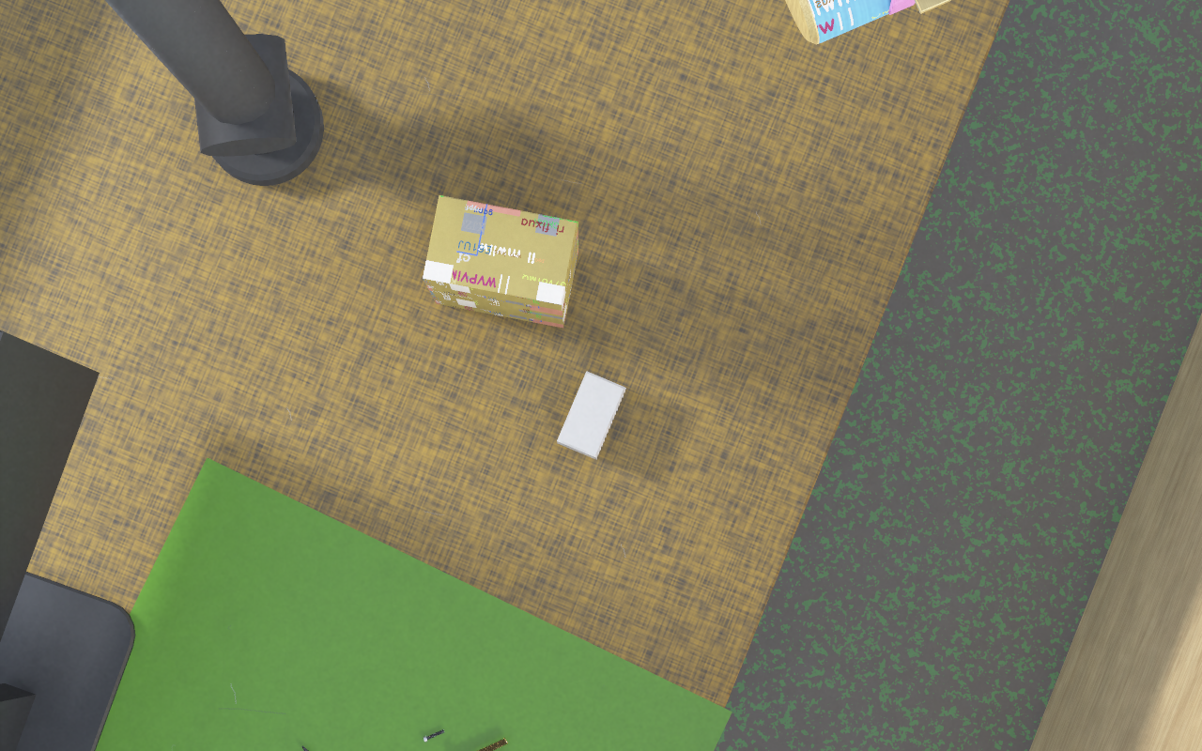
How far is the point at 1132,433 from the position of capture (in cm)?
276.1

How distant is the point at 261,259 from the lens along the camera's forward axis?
2.07 metres

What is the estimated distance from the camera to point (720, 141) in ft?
6.83

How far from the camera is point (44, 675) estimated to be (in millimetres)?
2038

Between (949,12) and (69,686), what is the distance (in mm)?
834

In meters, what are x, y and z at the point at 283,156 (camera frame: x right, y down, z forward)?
(-0.237, -0.163, 2.043)

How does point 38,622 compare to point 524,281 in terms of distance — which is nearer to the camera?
point 524,281

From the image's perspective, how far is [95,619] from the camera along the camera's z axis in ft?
6.70

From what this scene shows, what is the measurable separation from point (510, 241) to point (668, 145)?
9.09 inches

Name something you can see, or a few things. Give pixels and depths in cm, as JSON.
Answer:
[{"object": "block", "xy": [591, 415], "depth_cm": 202.9}]

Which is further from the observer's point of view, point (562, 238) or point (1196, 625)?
point (1196, 625)

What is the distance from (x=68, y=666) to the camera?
2.04 meters

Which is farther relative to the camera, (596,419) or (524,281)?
(596,419)

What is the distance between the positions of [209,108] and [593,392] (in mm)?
369

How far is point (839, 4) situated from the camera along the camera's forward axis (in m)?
1.73

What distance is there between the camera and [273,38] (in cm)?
192.7

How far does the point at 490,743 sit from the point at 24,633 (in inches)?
14.00

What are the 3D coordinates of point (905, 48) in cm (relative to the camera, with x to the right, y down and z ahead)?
(23.2, -24.9, 208.8)
